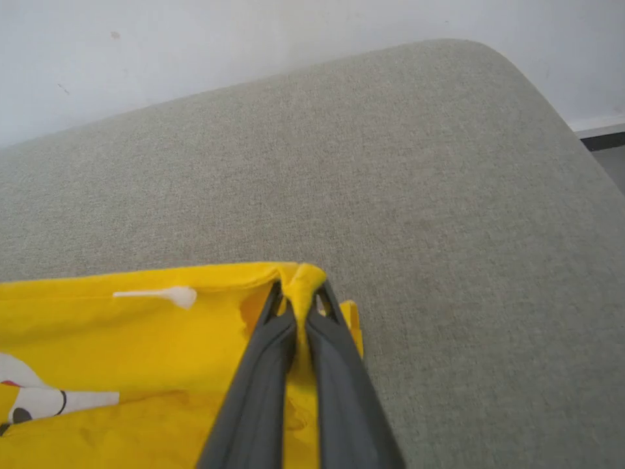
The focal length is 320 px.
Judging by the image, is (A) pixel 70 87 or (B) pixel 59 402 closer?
(B) pixel 59 402

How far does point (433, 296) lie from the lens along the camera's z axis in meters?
0.187

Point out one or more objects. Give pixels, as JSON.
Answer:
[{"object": "garment", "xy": [83, 326]}]

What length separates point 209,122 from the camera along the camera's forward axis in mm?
323

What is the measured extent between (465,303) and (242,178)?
0.184 meters

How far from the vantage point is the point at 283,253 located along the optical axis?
216 millimetres

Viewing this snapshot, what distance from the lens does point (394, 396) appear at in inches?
6.51

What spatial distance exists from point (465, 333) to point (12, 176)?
462mm

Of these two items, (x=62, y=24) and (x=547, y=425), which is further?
(x=62, y=24)

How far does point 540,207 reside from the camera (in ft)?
0.697

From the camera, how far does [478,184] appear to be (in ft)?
0.738

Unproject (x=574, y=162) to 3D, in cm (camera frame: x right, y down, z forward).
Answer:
(19.2, -5.3, 23.5)

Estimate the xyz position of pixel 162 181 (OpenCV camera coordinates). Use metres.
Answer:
(-0.132, -0.047, 0.276)

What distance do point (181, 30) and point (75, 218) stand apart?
294 mm

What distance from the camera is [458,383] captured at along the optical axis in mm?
164

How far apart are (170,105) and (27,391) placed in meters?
0.310

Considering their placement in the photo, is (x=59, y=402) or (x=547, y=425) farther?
(x=59, y=402)

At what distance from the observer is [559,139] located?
0.250m
